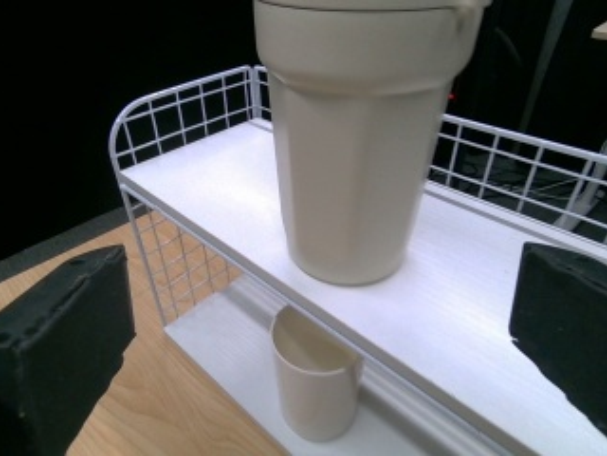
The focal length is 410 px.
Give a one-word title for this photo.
Shelf
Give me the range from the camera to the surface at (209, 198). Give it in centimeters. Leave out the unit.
29.0
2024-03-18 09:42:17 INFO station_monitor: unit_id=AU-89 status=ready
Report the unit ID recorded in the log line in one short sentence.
The unit ID is AU-89.
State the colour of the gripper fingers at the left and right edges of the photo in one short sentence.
The gripper fingers are black.
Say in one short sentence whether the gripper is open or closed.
The gripper is open.
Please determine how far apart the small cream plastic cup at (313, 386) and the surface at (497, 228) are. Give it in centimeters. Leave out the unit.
15.9
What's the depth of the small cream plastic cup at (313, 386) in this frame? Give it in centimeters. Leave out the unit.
28.4
